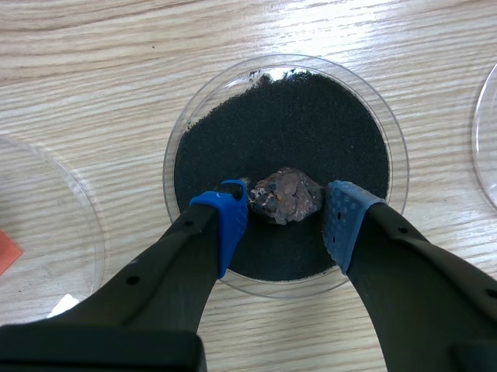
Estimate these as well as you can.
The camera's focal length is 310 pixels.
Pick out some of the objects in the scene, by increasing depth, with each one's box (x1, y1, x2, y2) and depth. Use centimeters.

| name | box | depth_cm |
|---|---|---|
| clear petri dish | [163, 54, 409, 298] | 12.7 |
| black powder | [174, 72, 389, 281] | 12.8 |
| clear petri dish | [0, 138, 104, 325] | 13.0 |
| red paper piece | [0, 230, 23, 275] | 13.1 |

